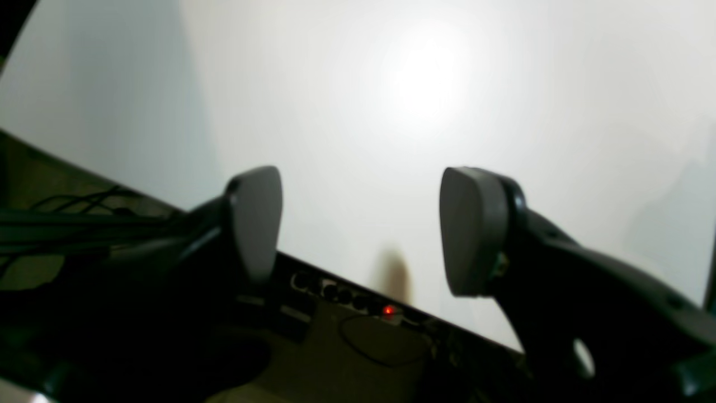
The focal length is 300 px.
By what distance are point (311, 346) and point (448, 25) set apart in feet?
2.762

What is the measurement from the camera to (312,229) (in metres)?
0.165

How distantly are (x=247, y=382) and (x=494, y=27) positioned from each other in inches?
37.28

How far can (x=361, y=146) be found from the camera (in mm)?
169

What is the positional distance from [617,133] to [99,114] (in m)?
0.294

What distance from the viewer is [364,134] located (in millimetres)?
170

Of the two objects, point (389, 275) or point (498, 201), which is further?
point (389, 275)

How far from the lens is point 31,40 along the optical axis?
17.7 cm

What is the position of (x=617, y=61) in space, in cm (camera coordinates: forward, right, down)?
(17.2, 14.5, -8.2)

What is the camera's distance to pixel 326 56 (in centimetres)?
17.4

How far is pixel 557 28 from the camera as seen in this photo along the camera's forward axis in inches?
6.84

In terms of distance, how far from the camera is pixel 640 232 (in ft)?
0.535

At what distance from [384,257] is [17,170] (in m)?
1.270

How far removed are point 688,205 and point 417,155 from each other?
0.152 meters

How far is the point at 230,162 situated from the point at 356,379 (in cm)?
82.8

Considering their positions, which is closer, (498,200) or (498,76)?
(498,200)

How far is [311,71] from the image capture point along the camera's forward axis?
0.567 ft

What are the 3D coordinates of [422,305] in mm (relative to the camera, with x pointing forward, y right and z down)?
(161, 31, 54)

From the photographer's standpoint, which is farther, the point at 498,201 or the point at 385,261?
the point at 385,261

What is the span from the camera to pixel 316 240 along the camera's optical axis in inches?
6.46

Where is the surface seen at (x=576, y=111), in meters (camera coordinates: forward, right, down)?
(0.170, 0.120, -0.053)
